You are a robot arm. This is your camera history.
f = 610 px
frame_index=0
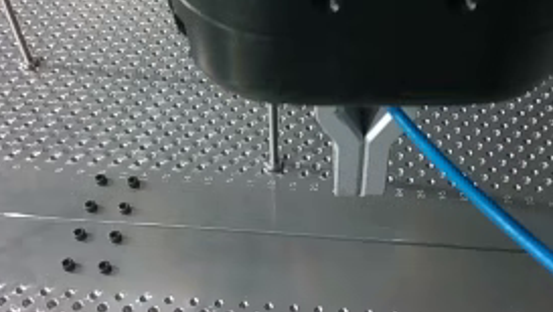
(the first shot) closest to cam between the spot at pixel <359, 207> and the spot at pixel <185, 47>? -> Closer: the spot at pixel <359, 207>
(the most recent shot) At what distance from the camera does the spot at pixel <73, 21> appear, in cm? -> The spot at pixel <73, 21> sits about 74.5 cm away.
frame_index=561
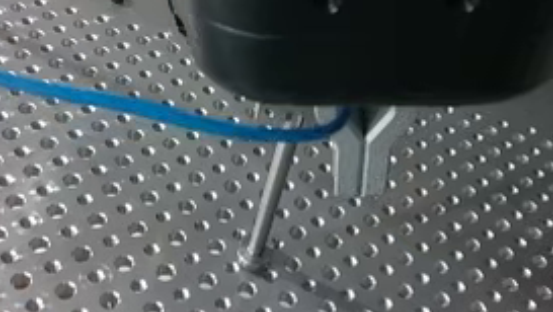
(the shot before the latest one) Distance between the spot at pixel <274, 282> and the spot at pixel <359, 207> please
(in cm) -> 10.8 cm
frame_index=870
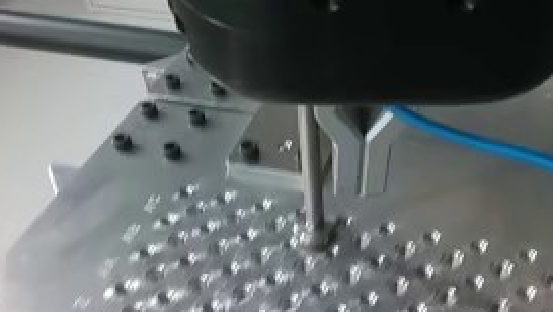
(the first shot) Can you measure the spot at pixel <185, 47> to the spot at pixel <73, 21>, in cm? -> Around 14.4 cm.
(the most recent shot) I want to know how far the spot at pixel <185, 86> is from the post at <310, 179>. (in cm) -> Approximately 15.2 cm.
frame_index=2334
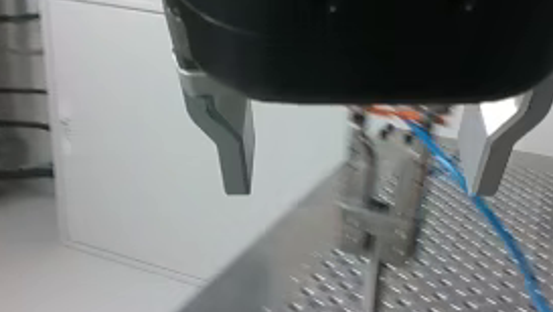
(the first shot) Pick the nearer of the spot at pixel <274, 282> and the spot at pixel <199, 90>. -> The spot at pixel <274, 282>.
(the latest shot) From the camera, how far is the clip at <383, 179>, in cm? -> 24.1 cm.
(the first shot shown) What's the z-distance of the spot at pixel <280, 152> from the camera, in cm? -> The camera is 60.6 cm from the spot at pixel <280, 152>.
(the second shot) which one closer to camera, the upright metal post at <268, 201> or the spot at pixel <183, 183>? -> That's the upright metal post at <268, 201>.
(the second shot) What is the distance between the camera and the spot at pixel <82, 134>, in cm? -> I'd estimate 34.6 cm.
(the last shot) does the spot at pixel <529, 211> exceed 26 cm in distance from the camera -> yes
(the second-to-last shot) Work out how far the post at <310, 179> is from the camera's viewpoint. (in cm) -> Roughly 25.1 cm.
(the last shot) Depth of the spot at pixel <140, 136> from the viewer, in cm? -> The spot at pixel <140, 136> sits about 155.1 cm away.
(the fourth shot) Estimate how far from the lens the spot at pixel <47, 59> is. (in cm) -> Close to 160.4 cm.
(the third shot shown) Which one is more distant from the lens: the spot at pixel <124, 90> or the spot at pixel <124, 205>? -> It would be the spot at pixel <124, 90>.
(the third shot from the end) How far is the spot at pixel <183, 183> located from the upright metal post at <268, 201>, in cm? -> About 7.6 cm.
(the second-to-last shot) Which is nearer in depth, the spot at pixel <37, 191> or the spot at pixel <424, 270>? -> the spot at pixel <424, 270>
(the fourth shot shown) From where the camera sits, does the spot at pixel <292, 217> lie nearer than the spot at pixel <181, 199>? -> yes
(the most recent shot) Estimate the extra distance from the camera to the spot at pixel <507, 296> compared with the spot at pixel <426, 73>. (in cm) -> 32.6 cm behind.
